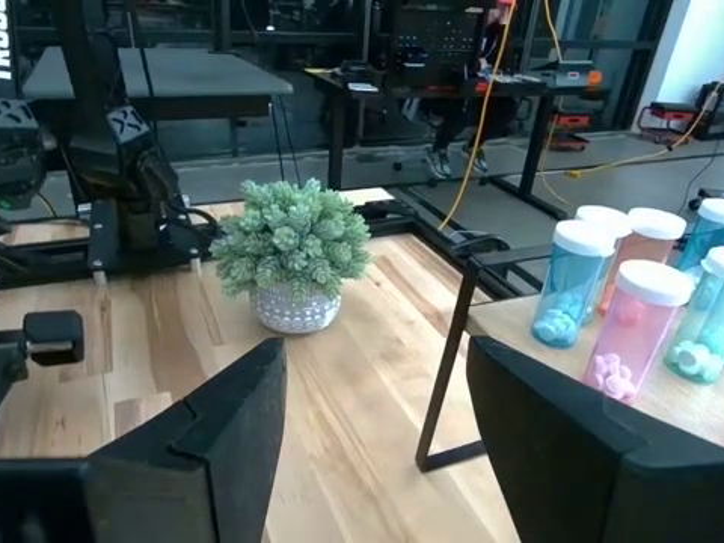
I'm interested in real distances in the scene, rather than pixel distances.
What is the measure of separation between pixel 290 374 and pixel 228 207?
400 millimetres

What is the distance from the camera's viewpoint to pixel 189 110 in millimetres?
889

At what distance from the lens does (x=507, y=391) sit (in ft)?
0.286

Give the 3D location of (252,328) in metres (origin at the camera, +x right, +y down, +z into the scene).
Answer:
(-0.111, 0.057, 0.494)

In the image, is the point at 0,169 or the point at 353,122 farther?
the point at 353,122

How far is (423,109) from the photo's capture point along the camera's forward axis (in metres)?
3.058

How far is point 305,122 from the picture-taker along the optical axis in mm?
3697

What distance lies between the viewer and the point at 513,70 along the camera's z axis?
8.878ft

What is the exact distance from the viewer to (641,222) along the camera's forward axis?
10.09 inches

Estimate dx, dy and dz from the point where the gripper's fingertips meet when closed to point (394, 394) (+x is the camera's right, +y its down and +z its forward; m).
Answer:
(0.022, 0.088, 0.316)

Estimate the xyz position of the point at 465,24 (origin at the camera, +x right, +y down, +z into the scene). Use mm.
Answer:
(473, -1135, 2268)

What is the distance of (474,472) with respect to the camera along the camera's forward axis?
0.362 metres

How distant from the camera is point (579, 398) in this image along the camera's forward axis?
0.075m

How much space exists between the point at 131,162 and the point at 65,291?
0.162 metres

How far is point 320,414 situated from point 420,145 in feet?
11.737

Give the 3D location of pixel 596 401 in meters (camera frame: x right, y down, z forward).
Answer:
(0.035, 0.020, 0.075)

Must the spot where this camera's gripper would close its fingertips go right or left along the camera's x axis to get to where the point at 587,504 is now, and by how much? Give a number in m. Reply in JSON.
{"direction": "right", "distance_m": 0.025}

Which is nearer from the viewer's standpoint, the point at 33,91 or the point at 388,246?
the point at 388,246

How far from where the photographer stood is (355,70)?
98.97 inches

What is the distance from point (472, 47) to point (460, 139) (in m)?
1.018

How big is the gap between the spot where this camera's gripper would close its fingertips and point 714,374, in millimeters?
211

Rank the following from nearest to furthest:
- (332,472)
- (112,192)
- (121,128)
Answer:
(332,472) < (121,128) < (112,192)

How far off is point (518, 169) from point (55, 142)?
3283mm

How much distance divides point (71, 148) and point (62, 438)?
0.299 meters

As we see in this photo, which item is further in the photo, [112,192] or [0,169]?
[112,192]

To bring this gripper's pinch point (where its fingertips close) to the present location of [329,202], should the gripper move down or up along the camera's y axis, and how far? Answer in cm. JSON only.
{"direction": "up", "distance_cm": 8.2}

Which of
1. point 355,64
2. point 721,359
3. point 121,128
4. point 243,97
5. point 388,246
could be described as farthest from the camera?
point 355,64
